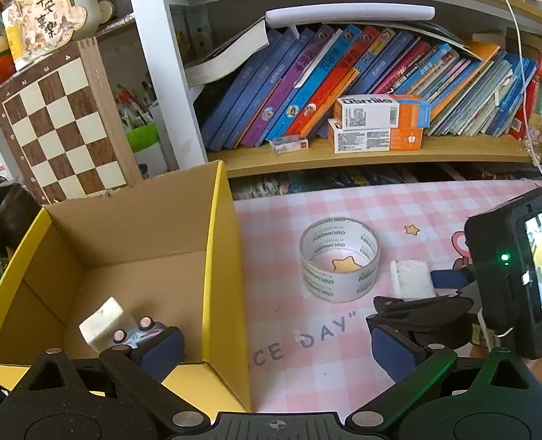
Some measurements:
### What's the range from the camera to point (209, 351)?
Its depth is about 14.3 cm.

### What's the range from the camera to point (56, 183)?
Its depth is about 30.7 cm.

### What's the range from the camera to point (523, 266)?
Its depth is about 9.5 cm.

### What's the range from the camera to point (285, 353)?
Its depth is about 25.7 cm.

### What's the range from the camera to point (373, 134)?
Its depth is about 42.8 cm.

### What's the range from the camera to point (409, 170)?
Its depth is about 59.5 cm.

